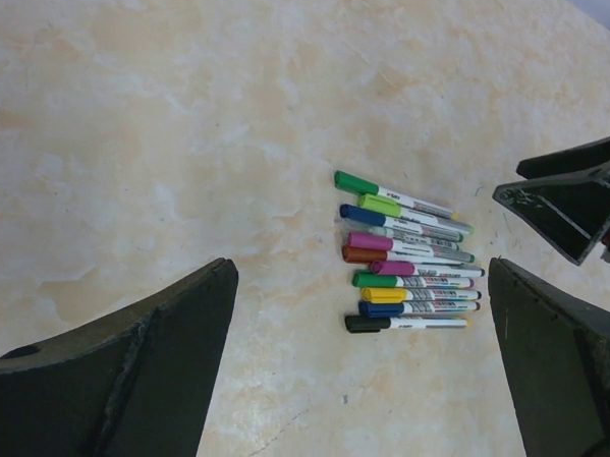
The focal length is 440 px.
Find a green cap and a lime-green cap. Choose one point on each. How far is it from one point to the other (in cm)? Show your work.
Green cap: pixel (348, 182), depth ≈ 36.9 cm
Lime-green cap: pixel (373, 203), depth ≈ 38.0 cm
Gap in the image plane ≈ 2.7 cm
Depth gap = 38.0 − 36.9 = 1.1 cm
Total distance = √(gap in the image plane² + depth gap²) = √(2.7² + 1.1²) = 2.9 cm
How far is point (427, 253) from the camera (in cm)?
39.6
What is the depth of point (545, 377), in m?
0.10
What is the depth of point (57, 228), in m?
0.26
